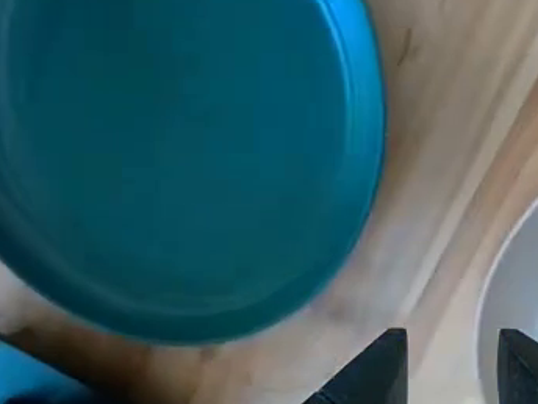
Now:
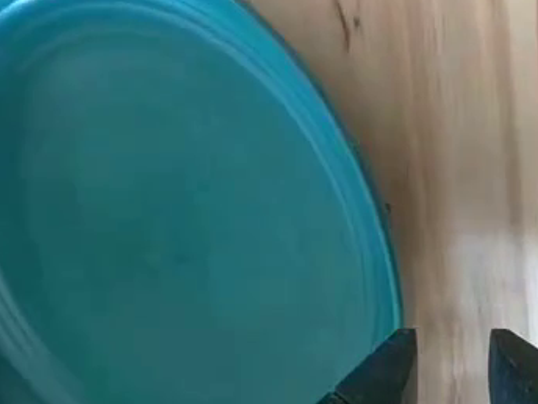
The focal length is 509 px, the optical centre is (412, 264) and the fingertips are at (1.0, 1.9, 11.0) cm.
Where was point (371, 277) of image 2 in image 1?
[348, 202]
